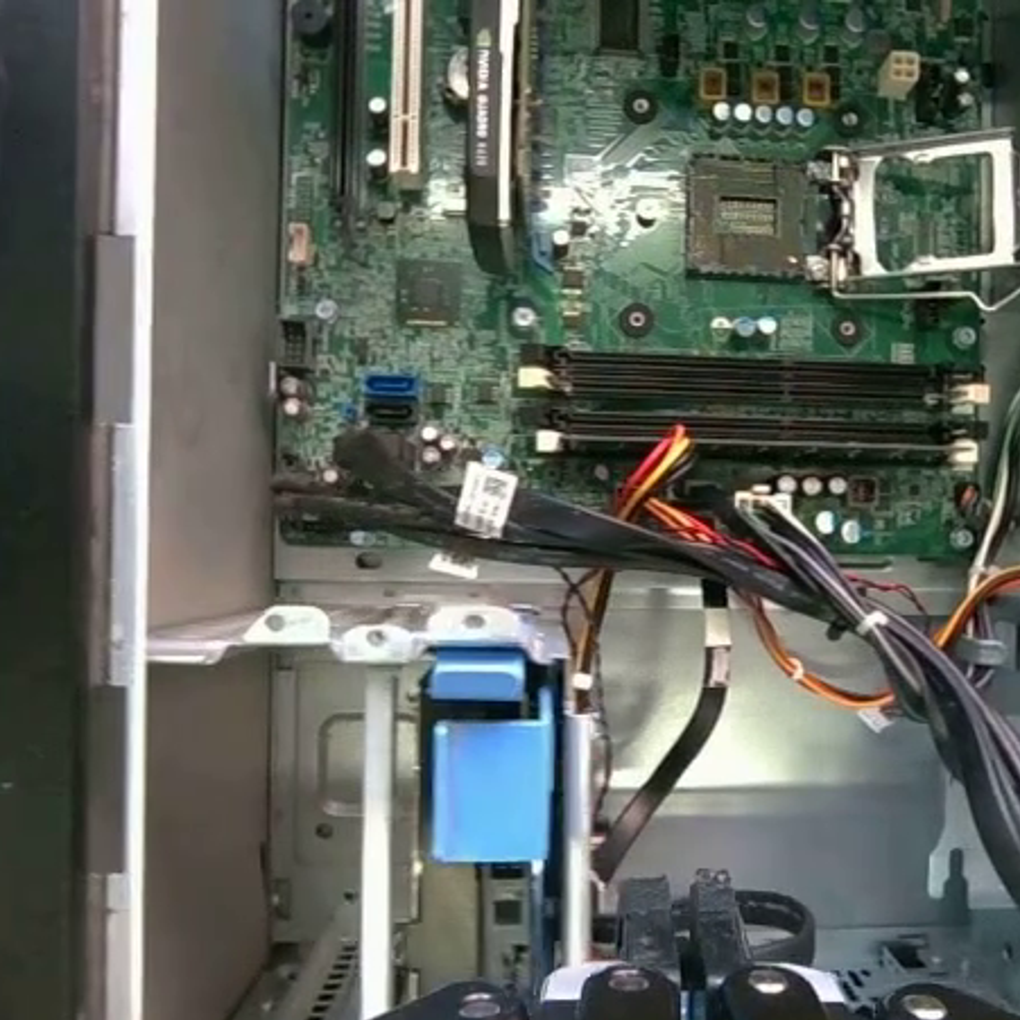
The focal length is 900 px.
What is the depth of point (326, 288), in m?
0.299
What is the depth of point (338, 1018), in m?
0.249
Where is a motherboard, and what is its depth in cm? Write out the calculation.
Pixel: (573, 225)
Edges: (281, 256), (959, 281)
Apparent size = √((959 − 281)² + (281 − 256)²) = 678 px
Actual size ≈ 22.9 cm
Depth = focal length × actual size ÷ apparent size = 900 × 22.9 ÷ 678 = 30.4 cm
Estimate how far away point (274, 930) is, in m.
0.303
